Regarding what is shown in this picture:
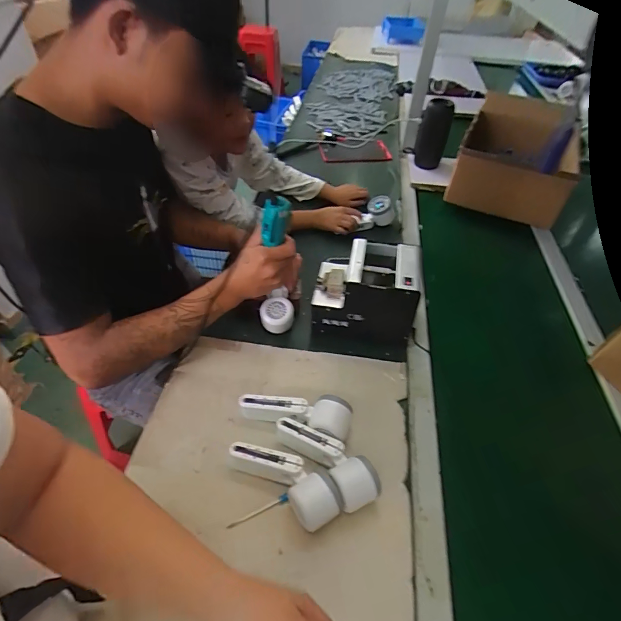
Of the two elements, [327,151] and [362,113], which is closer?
[327,151]

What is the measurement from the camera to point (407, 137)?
119.6cm

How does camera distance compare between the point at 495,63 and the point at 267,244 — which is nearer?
the point at 267,244

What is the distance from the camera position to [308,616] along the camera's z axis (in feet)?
1.024

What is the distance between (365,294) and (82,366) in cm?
44.5

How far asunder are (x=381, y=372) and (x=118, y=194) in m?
0.533

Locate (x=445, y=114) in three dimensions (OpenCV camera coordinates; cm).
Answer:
(37.3, -54.1, 107.0)

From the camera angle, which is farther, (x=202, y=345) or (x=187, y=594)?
(x=202, y=345)

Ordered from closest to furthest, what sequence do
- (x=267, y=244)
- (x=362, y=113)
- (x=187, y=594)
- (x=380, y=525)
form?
(x=187, y=594)
(x=380, y=525)
(x=267, y=244)
(x=362, y=113)

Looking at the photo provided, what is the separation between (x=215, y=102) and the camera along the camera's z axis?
0.605 m

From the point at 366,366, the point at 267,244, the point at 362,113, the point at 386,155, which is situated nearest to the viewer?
the point at 267,244

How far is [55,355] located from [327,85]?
157.4cm

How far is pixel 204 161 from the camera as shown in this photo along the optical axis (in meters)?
0.849

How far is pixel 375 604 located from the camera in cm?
45.5

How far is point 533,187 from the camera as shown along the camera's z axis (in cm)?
91.6

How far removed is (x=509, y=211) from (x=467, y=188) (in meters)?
0.120

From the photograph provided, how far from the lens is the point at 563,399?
2.304 ft

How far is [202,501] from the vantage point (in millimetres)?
523

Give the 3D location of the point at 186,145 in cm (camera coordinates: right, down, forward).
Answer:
(-24.2, -32.4, 76.2)

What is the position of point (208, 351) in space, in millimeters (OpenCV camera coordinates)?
(-187, 74, 710)

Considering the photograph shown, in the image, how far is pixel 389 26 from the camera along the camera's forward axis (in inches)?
83.86

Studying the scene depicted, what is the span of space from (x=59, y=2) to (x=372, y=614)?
7.671 feet

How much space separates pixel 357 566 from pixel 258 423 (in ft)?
0.772
